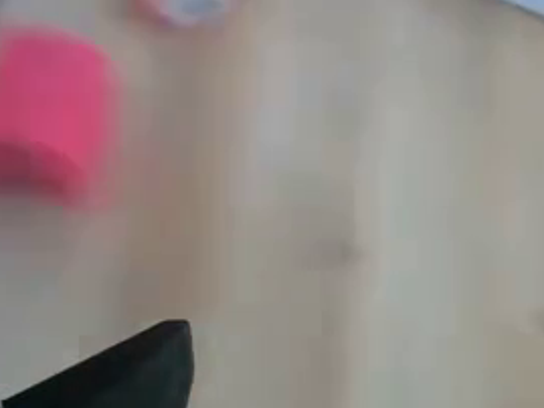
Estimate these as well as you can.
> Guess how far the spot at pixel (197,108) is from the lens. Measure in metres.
0.235
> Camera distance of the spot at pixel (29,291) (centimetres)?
20.2
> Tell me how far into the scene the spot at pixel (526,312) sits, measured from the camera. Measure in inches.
7.9
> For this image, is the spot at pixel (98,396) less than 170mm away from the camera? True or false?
True
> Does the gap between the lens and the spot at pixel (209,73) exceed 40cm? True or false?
False
